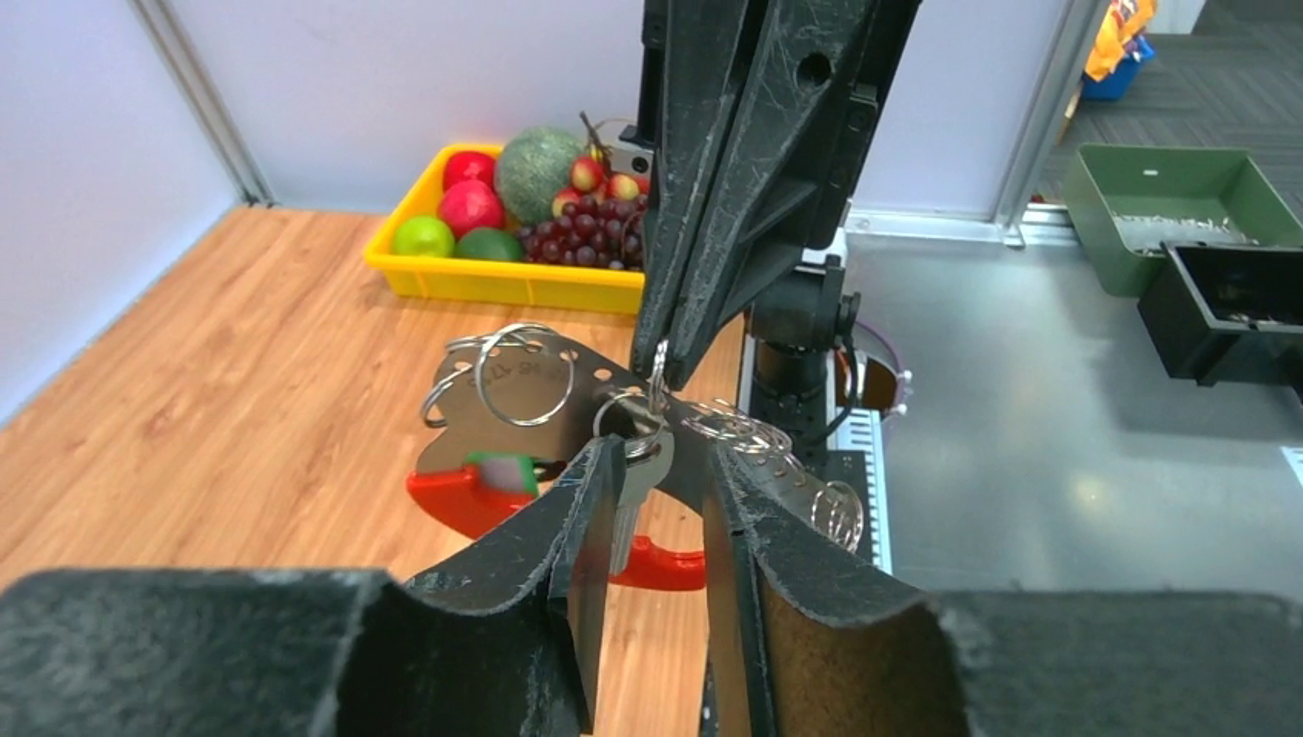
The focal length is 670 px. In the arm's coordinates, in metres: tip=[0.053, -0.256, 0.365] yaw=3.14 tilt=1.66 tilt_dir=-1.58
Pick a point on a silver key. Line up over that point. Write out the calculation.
Silver key: at (649, 469)
Spot straight below the gripper: below the picture
Error right in the picture: about -0.003 m
Error up in the picture: about 0.008 m
Picture right, in the arm's axes = (cos(yaw), sin(yaw)) = (cos(3.14), sin(3.14)) = (-1.000, 0.002)
Picture up, in the arm's axes = (-sin(yaw), cos(yaw)) = (-0.002, -1.000)
Move = error right * picture right + error up * picture up = -0.003 * (-1.000, 0.002) + 0.008 * (-0.002, -1.000) = (0.003, -0.008) m
Target = tip + move = (0.053, -0.256) + (0.003, -0.008) = (0.056, -0.264) m
Length of the move = sqrt(0.003^2 + (-0.008)^2) = 0.009 m
Lined up before moving (within 0.02 m)? 0.009 < 0.02, so yes
